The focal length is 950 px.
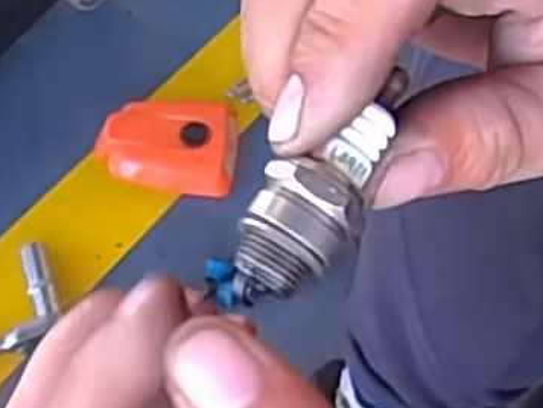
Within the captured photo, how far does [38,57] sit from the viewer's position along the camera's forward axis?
964mm

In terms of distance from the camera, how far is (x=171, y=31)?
1020 mm

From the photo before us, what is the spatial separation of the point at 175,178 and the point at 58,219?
0.113 meters

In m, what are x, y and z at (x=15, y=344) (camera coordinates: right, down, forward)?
(-0.210, 0.115, 0.793)

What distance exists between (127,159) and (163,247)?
0.296 ft

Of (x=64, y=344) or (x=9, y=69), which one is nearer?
(x=64, y=344)

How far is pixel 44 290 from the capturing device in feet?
2.685

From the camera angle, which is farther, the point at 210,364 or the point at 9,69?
the point at 9,69

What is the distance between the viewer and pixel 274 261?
0.168 m

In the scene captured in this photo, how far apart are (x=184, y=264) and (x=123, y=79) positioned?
0.767 ft

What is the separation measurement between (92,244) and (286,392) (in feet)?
2.363

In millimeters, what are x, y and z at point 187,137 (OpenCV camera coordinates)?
(-79, -63, 901)

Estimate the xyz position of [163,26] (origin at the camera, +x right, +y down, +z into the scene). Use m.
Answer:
(-0.116, -0.191, 1.020)

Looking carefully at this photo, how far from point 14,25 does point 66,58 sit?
6.0 centimetres

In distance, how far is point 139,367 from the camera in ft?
0.583

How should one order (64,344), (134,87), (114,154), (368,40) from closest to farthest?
(368,40) → (64,344) → (114,154) → (134,87)

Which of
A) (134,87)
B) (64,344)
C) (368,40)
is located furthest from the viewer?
(134,87)

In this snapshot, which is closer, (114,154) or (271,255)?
(271,255)

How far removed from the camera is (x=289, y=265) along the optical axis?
0.551 ft

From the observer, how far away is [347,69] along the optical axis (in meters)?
0.164

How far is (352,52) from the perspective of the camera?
0.534ft

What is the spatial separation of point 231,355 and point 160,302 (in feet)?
0.074

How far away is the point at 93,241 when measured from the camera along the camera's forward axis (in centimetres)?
86.5
